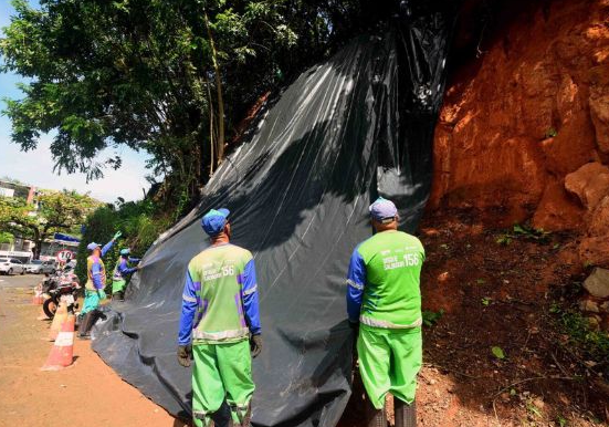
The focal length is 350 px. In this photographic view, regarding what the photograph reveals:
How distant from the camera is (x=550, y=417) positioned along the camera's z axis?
2.29 meters

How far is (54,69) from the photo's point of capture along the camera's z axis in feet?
25.9

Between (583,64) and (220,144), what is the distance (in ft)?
19.6

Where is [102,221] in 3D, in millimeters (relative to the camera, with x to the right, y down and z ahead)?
(-6040, 243, 10471)

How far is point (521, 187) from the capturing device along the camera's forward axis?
387cm

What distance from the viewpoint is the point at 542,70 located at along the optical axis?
12.9 feet

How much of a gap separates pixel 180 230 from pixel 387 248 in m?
4.39

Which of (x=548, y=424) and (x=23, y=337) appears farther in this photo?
(x=23, y=337)

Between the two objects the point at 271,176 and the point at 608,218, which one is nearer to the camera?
the point at 608,218

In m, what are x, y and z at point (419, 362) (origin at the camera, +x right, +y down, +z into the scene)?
(0.72, 0.93, 2.23)

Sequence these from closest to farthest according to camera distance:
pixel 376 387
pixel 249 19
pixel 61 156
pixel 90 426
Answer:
pixel 376 387 → pixel 90 426 → pixel 249 19 → pixel 61 156

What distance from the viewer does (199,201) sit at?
6.27 meters

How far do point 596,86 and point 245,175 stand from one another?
4476 mm

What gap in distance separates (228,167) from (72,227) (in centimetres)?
2410

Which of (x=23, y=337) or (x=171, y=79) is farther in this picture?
(x=171, y=79)

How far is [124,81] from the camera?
24.1ft

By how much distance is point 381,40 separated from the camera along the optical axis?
514 centimetres

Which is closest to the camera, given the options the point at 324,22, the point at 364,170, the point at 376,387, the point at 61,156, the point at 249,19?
the point at 376,387

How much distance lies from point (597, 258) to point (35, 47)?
10610 mm

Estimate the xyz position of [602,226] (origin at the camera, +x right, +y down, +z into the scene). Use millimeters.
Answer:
(2472, 104, 2942)

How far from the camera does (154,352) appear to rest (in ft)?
12.3

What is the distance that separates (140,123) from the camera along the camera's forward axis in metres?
8.73

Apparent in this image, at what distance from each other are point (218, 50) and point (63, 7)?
3145 mm
